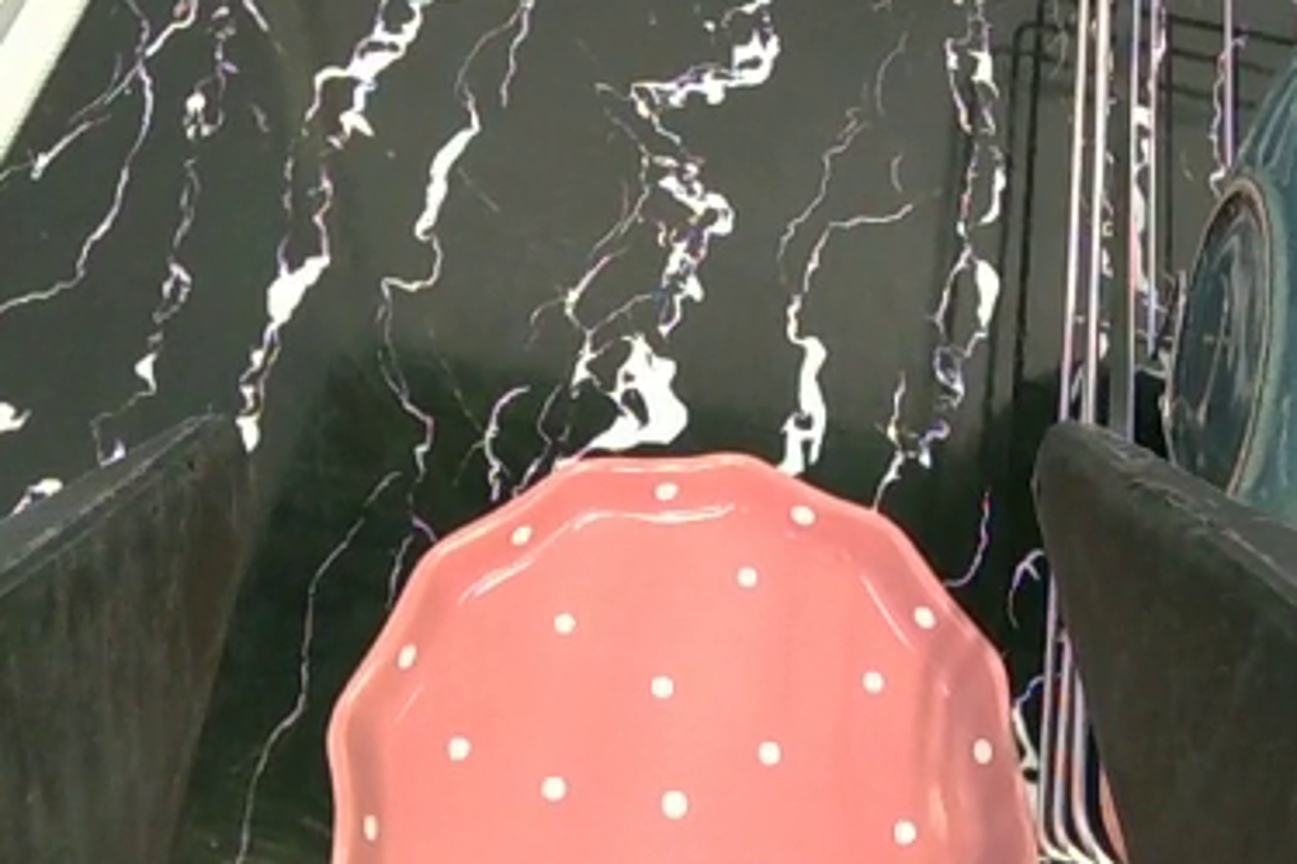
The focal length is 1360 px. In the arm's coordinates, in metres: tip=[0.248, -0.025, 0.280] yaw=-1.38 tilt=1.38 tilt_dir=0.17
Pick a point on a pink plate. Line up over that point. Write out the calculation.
Pink plate: at (684, 831)
Where the gripper would land: (558, 814)
Error right in the image ≈ 0.036 m
Error up in the image ≈ -0.004 m
Image right, in the arm's axes = (cos(yaw), sin(yaw)) = (cos(-1.38), sin(-1.38)) = (0.190, -0.982)
Image up, in the arm's axes = (-sin(yaw), cos(yaw)) = (0.982, 0.190)
Move = error right × image right + error up × image up = 0.036 × (0.190, -0.982) + (-0.004) × (0.982, 0.190) = (0.003, -0.036) m
New position = tip + move = (0.248, -0.025) + (0.003, -0.036) = (0.251, -0.061) m
Distance to move = √(0.003² + (-0.036)²) = 0.036 m
Lined up already (within 0.02 m)? 0.036 ≥ 0.02, so no
